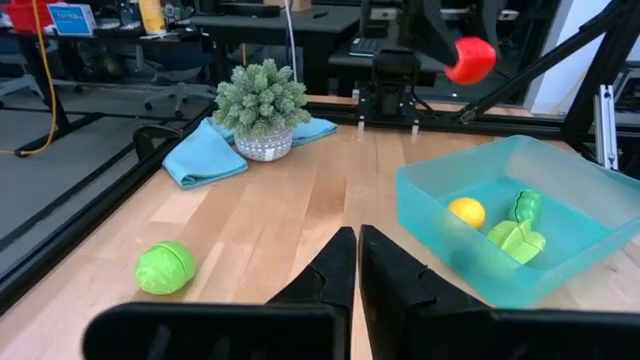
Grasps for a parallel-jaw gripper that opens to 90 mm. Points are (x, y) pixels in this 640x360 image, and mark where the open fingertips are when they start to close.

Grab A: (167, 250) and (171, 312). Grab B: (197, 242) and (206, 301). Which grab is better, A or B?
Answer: A

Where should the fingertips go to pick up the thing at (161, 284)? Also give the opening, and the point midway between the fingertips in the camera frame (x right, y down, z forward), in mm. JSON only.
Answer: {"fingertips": [[127, 294], [207, 263]], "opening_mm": 73, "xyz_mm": [-148, 91, 310]}

